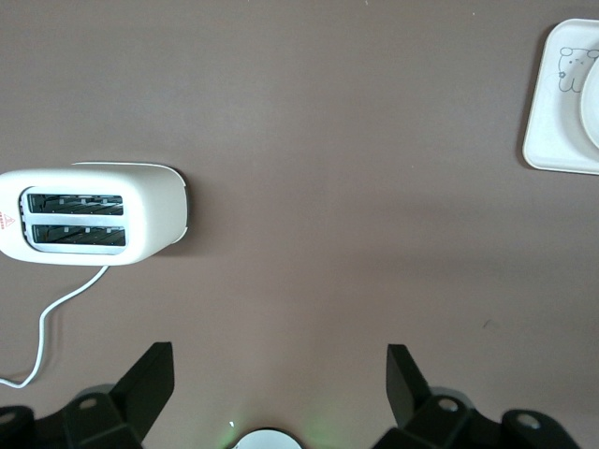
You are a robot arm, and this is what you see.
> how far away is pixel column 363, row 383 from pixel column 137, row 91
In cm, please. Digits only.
65.4
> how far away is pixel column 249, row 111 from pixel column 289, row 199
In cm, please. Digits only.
15.8
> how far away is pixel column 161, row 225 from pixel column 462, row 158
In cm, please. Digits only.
48.3
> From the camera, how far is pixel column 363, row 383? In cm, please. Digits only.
68.4
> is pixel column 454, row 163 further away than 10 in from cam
yes
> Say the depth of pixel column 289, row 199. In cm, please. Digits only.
61.7
